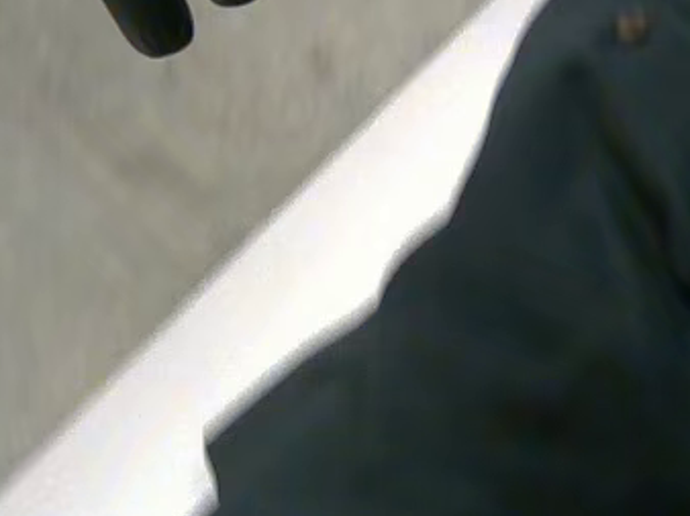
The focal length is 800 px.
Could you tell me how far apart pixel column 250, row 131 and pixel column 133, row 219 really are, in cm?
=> roughly 12.4 cm
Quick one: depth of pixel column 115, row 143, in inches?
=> Roughly 26.5 in.
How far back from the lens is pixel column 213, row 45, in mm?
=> About 700 mm from the camera.
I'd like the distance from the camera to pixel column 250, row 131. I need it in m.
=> Pixel column 250, row 131 sits about 0.721 m away.
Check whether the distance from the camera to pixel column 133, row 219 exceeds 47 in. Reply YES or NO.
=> NO
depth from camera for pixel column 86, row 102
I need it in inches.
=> Roughly 26.0 in.
